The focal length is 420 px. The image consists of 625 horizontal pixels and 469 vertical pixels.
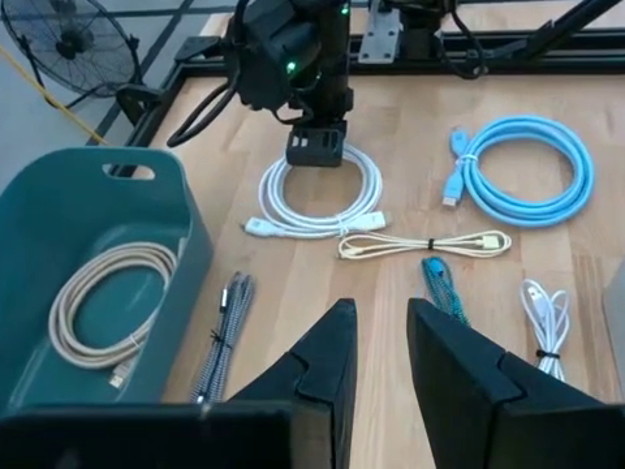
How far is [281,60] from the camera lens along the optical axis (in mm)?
341

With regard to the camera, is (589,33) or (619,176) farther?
(589,33)

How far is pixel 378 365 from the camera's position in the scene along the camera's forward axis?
0.375 m

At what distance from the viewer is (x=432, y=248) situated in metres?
0.427

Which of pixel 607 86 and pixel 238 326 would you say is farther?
pixel 607 86

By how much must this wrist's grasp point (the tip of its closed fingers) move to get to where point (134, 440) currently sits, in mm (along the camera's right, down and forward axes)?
(-33, -2, -71)

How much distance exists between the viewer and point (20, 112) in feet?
7.596

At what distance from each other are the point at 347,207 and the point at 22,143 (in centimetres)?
226.0

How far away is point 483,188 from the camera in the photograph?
43.7cm

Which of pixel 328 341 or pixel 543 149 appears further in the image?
pixel 543 149

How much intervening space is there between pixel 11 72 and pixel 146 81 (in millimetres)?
989

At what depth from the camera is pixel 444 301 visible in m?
0.388

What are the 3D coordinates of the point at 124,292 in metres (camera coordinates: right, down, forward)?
(-0.204, 0.063, 0.470)

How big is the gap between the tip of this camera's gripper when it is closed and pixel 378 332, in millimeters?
296

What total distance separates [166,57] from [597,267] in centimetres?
241.9

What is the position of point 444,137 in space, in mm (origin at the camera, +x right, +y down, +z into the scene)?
(164, -120, 514)

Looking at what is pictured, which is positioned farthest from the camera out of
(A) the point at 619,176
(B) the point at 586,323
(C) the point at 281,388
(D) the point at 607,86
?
(D) the point at 607,86

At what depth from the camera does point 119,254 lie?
0.485 meters

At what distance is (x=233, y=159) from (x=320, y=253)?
7.65 inches

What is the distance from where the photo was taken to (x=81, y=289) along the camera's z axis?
0.468m

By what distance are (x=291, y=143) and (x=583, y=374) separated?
356mm

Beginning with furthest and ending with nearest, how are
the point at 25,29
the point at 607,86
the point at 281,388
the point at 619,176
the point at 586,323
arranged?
the point at 25,29 → the point at 607,86 → the point at 619,176 → the point at 586,323 → the point at 281,388

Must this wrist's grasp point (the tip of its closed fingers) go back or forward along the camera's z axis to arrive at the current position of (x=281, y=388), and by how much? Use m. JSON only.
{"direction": "back", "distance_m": 0.046}

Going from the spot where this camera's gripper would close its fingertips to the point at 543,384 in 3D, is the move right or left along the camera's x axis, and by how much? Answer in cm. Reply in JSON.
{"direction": "right", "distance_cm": 1.8}

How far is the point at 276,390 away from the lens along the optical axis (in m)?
0.062

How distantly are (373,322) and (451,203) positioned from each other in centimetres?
15.6

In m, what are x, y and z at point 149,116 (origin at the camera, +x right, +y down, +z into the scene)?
(-0.234, -0.169, 0.622)
